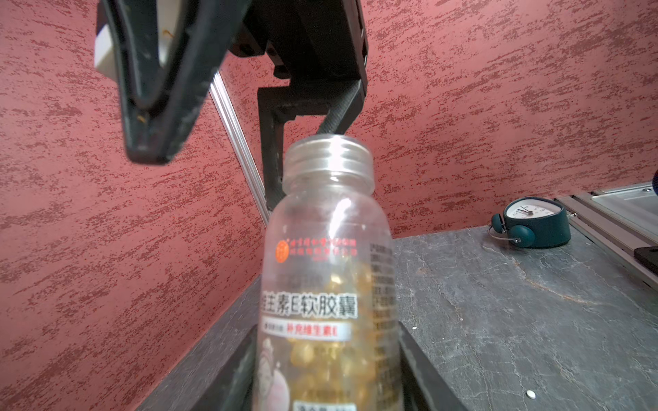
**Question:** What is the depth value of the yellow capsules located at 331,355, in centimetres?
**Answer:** 6.2 cm

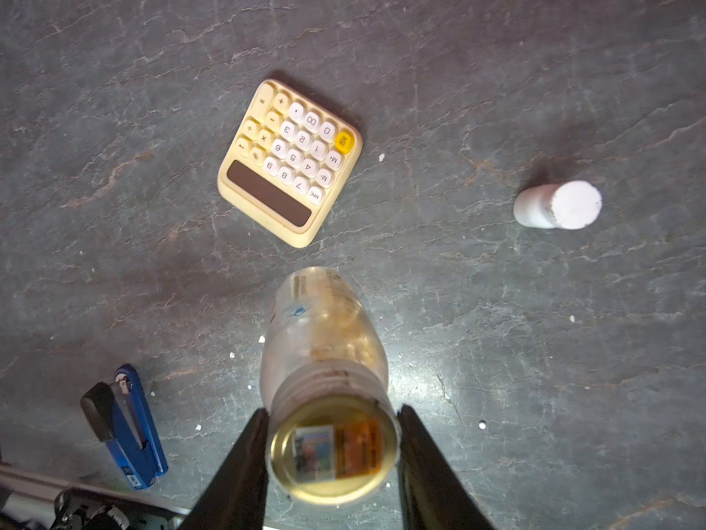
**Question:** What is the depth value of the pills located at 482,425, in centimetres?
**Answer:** 33.1 cm

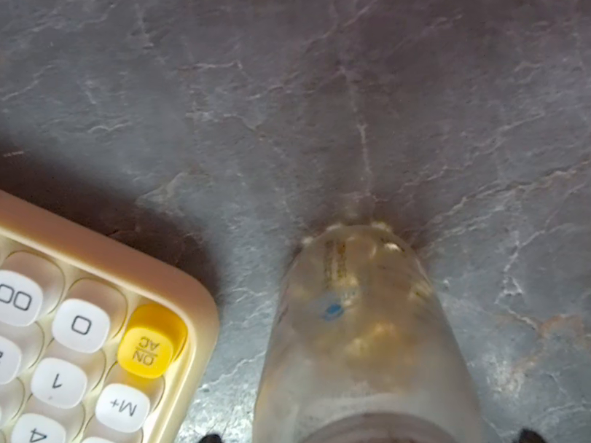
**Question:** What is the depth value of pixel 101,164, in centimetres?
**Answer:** 16.1 cm

